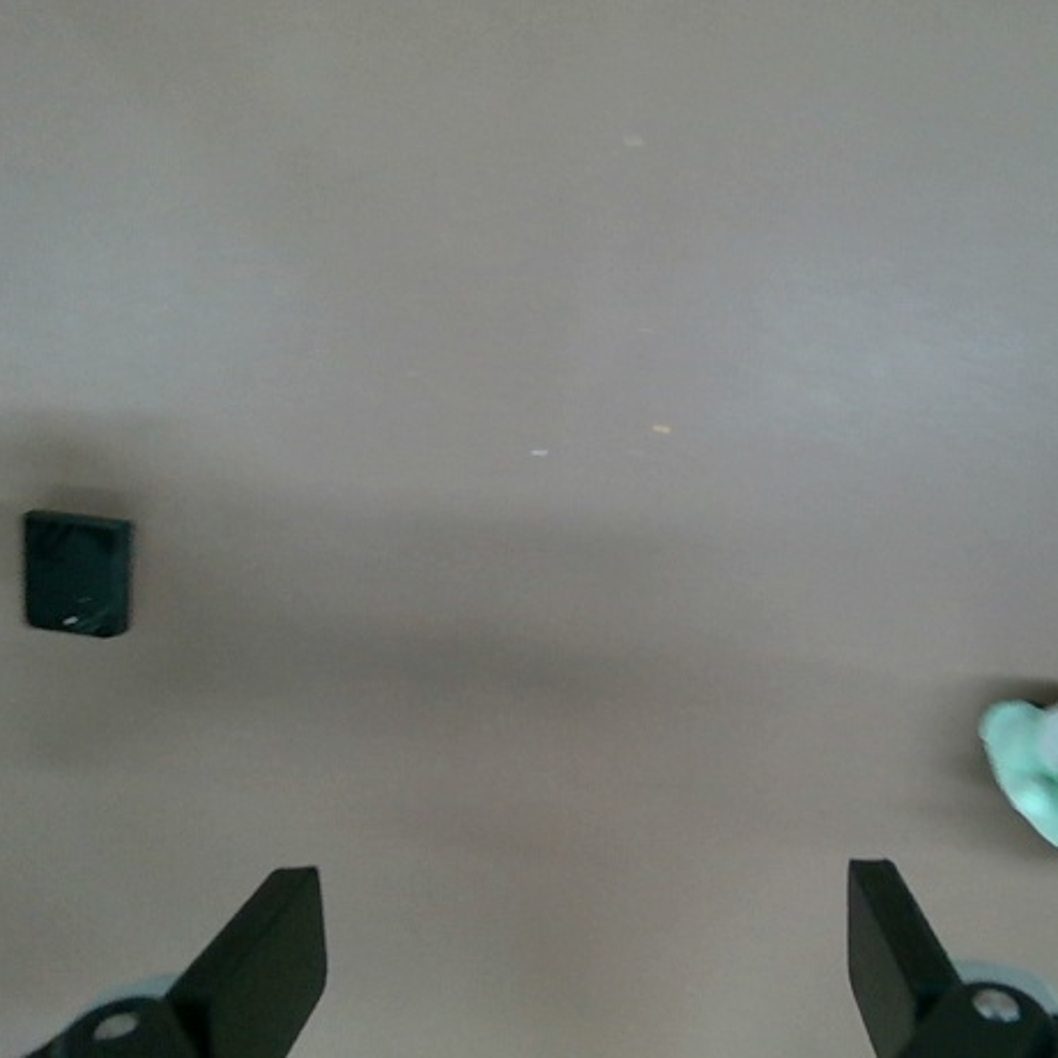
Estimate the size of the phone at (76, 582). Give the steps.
Real span: about 8.5 cm
Opposite edges: (75, 632), (79, 515)
Span in pixels = sqrt((79 - 75)^2 + (632 - 515)^2) = 117 px
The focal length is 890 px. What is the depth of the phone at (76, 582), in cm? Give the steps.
Distance = focal length * real span / span in pixels = 890 * 8.5 / 117 = 64.7 cm
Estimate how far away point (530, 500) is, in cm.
59.1
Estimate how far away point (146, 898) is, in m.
0.67
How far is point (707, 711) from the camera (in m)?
0.60
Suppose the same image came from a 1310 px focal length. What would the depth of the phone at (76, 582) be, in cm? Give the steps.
Distance = focal length * real span / span in pixels = 1310 * 8.5 / 117 = 95.2 cm
